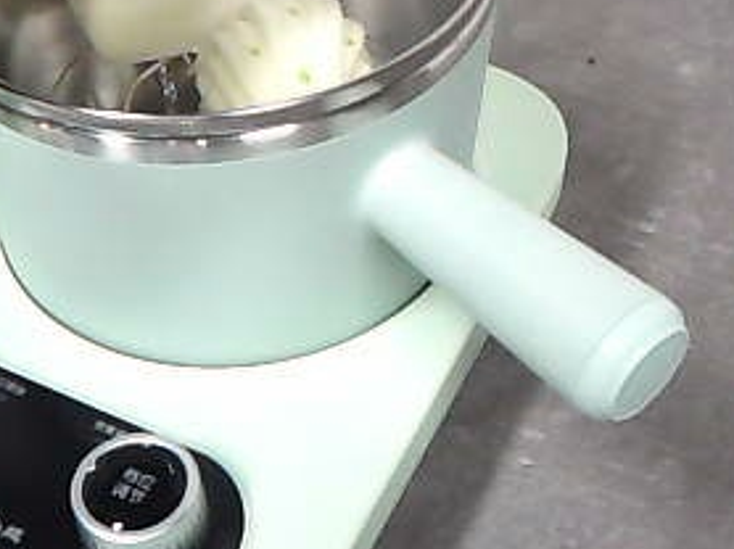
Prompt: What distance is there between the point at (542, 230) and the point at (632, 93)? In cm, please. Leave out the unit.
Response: 23.9

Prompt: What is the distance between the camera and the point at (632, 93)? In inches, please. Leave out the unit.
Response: 19.9

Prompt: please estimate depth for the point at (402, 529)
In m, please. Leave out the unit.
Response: 0.365

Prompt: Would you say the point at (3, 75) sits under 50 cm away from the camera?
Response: Yes.

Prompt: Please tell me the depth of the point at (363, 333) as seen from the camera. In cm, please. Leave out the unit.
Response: 34.8

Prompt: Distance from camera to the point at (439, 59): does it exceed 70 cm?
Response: No.

